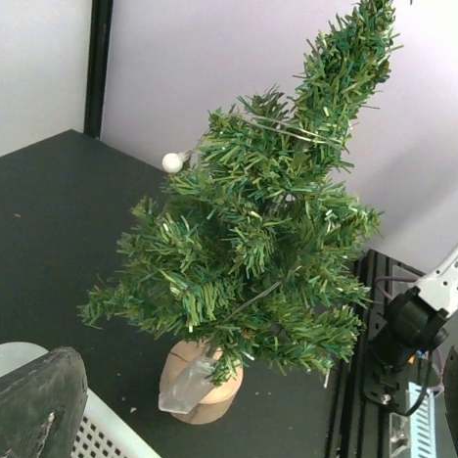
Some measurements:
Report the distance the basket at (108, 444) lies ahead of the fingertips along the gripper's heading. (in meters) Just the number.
0.147
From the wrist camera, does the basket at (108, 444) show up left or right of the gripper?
left
